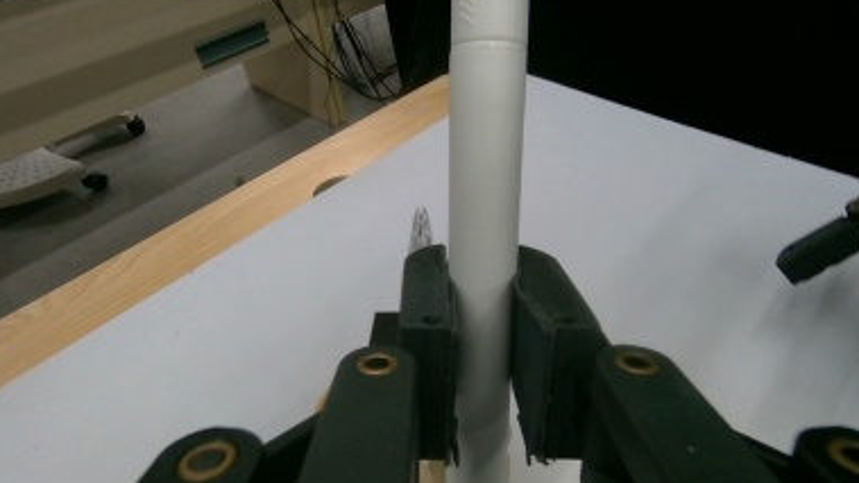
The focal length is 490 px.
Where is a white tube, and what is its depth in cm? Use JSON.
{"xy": [488, 21], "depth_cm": 7.9}
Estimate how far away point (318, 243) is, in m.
0.376
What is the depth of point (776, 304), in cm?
30.1
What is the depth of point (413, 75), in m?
1.489
